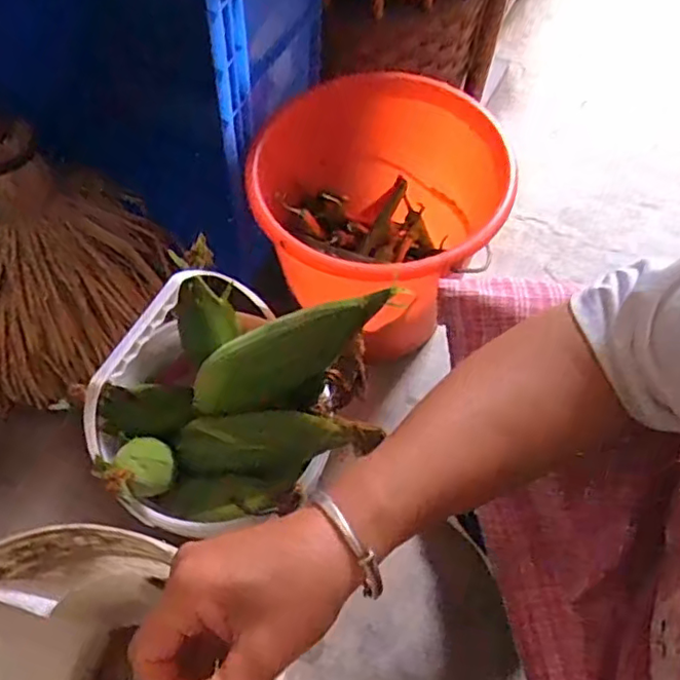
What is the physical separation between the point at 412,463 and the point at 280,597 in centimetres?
9.3

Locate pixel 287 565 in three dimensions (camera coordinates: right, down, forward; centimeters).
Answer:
(-2.4, 10.2, 27.6)

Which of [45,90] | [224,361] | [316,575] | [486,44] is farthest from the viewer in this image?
[486,44]

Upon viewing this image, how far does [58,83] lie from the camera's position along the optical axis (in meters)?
0.80

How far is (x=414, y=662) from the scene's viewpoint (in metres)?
0.73

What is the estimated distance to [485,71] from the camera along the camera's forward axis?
1.18m

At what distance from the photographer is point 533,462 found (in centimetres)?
35.0

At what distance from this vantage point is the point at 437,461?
1.036 ft

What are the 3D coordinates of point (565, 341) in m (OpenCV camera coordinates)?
(0.124, 0.001, 0.351)

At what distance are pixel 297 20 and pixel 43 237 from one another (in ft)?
1.50

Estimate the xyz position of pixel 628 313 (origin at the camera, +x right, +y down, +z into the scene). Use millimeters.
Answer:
(148, -13, 331)

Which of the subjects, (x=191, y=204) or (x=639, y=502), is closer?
(x=639, y=502)

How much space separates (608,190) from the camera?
106.0cm

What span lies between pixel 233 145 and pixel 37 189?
1.099ft

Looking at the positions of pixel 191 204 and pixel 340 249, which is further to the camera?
pixel 191 204

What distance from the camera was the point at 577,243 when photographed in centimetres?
101.9

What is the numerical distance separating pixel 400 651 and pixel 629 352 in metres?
0.55

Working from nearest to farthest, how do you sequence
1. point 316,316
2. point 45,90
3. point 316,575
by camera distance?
point 316,575 < point 316,316 < point 45,90

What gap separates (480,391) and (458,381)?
0.01 m

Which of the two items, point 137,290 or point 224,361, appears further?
point 137,290

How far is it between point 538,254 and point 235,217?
1.561 ft

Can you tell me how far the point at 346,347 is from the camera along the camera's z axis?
1.885ft

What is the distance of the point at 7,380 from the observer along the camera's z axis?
0.83m
